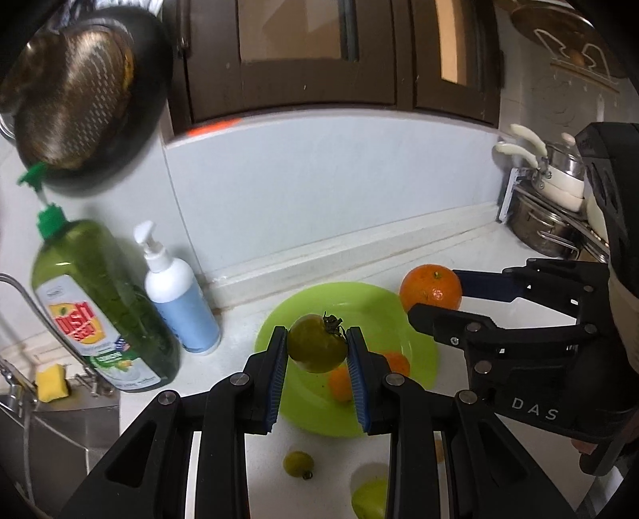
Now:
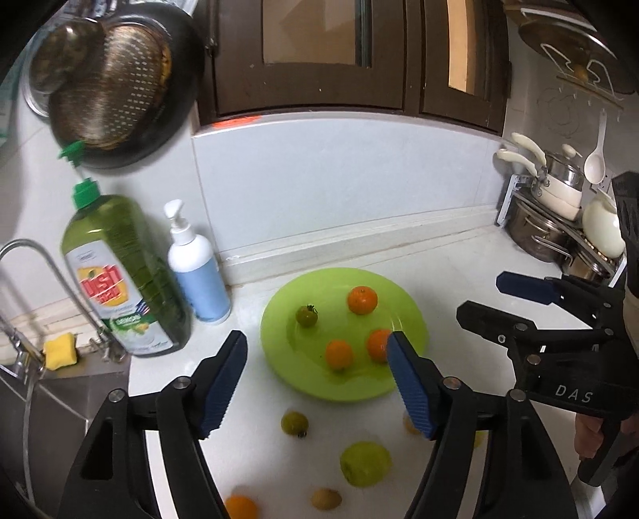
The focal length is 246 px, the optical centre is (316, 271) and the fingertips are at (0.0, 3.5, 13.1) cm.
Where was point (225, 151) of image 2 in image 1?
[202, 161]
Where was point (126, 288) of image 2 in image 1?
[101, 325]
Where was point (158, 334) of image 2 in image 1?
[143, 370]
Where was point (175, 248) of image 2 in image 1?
[151, 275]
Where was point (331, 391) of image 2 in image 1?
[338, 426]
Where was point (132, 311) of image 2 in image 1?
[111, 348]
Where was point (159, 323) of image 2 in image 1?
[142, 359]
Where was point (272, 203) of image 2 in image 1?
[259, 216]
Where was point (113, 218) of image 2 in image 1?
[81, 247]
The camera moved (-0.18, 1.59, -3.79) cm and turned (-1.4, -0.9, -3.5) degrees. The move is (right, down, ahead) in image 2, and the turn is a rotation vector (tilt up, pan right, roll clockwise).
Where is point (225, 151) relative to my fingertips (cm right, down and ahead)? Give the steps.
In image 1: (202, 161)
Lens distortion: too large to triangulate
Depth ≈ 27.8 cm
Right of the camera ≈ -11.8 cm
Down from the camera ≈ -15.6 cm
From the fingertips = (right, down, depth) - fingertips = (-11.8, -15.6, 27.8) - (0.0, 3.5, 13.1) = (-11.8, -19.1, 14.7) cm
Would closing now pinch that exact spot? no
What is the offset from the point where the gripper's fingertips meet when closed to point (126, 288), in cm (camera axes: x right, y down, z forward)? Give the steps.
In image 1: (101, 325)
Lens distortion: too large to triangulate
Depth ≈ 20.5 cm
Right of the camera ≈ -20.4 cm
Down from the camera ≈ 1.9 cm
From the fingertips = (right, down, depth) - fingertips = (-20.4, 1.9, 20.5) - (0.0, 3.5, 13.1) = (-20.4, -1.6, 7.4) cm
Would closing now pinch that exact spot? no
